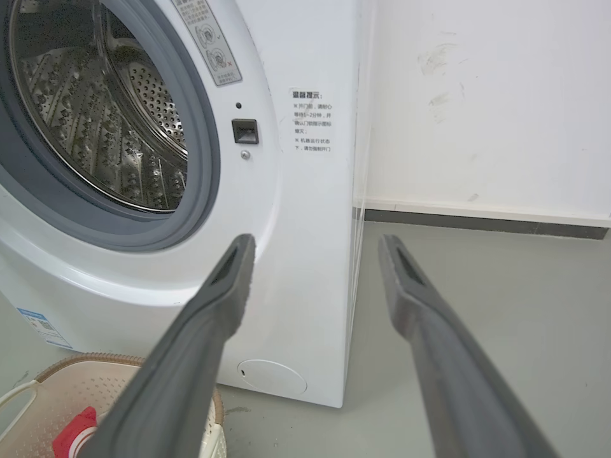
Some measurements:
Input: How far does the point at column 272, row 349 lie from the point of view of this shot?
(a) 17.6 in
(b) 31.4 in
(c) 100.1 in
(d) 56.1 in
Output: (a) 17.6 in
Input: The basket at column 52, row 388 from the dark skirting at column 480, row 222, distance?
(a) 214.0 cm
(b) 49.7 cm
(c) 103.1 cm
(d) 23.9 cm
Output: (c) 103.1 cm
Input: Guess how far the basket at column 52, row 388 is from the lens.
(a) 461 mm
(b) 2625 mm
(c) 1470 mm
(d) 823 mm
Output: (a) 461 mm
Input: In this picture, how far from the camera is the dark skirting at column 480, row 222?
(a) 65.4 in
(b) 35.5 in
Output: (b) 35.5 in
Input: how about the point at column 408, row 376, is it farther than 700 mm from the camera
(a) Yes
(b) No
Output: (b) No
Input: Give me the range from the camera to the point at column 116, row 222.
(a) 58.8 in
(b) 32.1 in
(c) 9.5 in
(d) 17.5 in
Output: (d) 17.5 in
